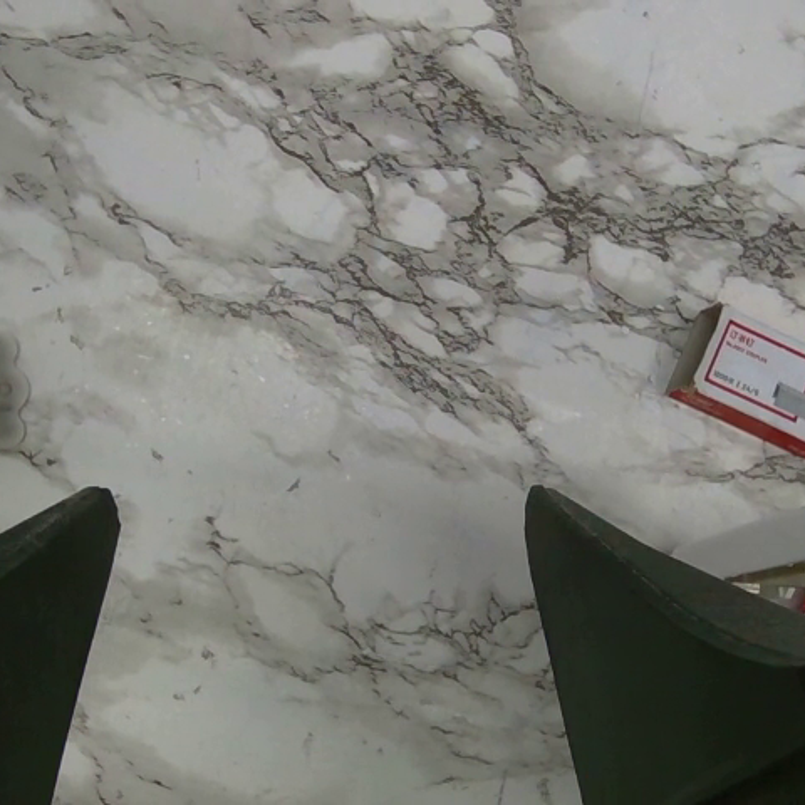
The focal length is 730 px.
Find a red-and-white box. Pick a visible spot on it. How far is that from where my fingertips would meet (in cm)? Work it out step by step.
Where the fingertips would meet: at (318, 503), depth ~ 14.9 cm
Red-and-white box: at (753, 378), depth ~ 28.7 cm
Ahead = object depth - fingertip depth = 28.7 - 14.9 = 13.8 cm
Right of the fingertips ~ 16.6 cm
Down from the fingertips ~ -3.2 cm
Distance = sqrt(ahead**2 + right**2 + down**2) = sqrt(13.8**2 + 16.6**2 + (-3.2)**2) = 21.8 cm
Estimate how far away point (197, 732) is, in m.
0.287
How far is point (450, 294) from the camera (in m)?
0.295
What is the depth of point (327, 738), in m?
0.290
